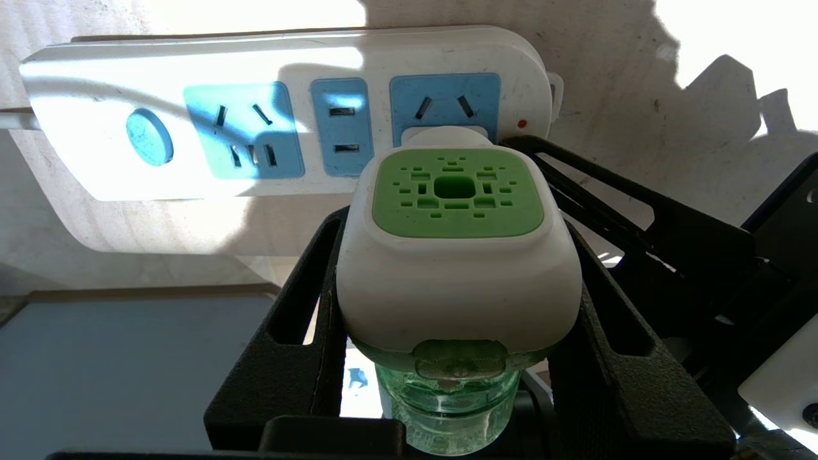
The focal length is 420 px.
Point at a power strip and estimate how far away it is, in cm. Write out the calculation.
Location: (248, 115)
Edges: (289, 33), (296, 194)
Span in the image = sqrt((296 - 289)^2 + (194 - 33)^2) = 161 px
Physical span ≈ 5.6 cm
Distance from the camera = focal length * physical span / span in the image = 420 * 5.6 / 161 = 14.6 cm
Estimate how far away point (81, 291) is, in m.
1.335
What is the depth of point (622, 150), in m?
0.183
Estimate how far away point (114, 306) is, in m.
1.291
